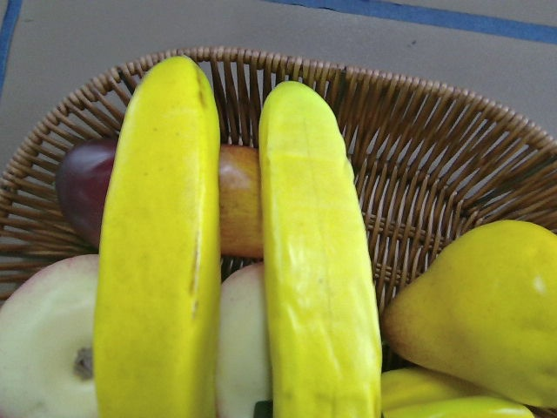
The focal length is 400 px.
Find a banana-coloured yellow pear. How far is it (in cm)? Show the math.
Location: (474, 320)
Endpoints: (469, 231), (469, 380)
Span in the image = 380 - 231 = 149 px
Physical span: about 6.4 cm
Depth = focal length * physical span / span in the image = 400 * 6.4 / 149 = 17.2 cm
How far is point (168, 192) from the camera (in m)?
0.136
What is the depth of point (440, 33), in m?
0.231
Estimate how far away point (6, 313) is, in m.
0.157
